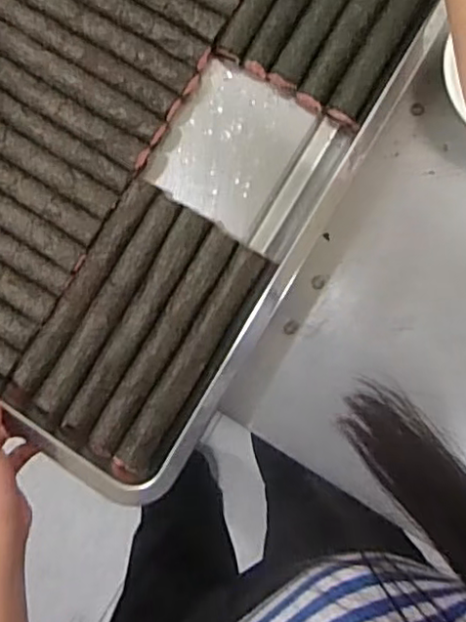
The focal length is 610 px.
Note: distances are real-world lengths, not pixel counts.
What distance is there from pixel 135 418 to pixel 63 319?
102mm

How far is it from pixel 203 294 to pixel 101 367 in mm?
106

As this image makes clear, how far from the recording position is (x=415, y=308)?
55.0cm

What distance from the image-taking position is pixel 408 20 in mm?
492

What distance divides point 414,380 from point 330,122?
9.17 inches

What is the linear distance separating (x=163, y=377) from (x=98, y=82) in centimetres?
26.2

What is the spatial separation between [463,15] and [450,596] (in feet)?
1.028

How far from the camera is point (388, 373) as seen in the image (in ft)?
1.800

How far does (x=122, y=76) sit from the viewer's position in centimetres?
50.7

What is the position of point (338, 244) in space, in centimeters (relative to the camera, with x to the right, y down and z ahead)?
(9.2, -6.2, 54.5)

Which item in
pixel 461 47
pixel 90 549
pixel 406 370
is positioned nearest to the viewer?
pixel 461 47

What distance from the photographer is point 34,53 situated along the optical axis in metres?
0.506

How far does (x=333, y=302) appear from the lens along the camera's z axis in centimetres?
54.8

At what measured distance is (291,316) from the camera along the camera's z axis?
0.551 metres

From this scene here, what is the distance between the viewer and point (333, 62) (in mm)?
504

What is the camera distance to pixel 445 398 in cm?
55.1

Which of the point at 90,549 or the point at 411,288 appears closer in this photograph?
the point at 411,288

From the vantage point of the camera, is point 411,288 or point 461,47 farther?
point 411,288

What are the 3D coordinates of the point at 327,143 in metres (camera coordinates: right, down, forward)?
(0.085, -0.153, 0.537)

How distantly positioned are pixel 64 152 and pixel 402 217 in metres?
0.304

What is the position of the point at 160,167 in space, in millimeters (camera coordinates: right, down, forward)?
(-66, -132, 542)

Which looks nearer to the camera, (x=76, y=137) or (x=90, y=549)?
(x=76, y=137)

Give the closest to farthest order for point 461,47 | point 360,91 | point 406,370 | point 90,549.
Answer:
point 461,47
point 360,91
point 406,370
point 90,549
